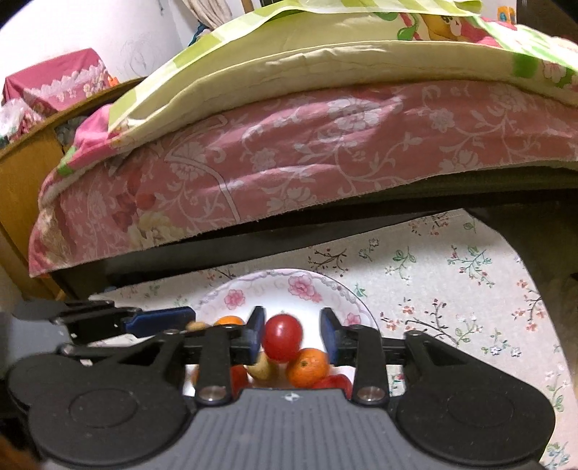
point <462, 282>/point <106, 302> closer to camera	point <106, 302>
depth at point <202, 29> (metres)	1.70
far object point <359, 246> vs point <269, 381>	point <359, 246>
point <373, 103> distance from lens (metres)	0.19
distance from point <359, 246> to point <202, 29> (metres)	2.62
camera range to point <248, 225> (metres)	0.27
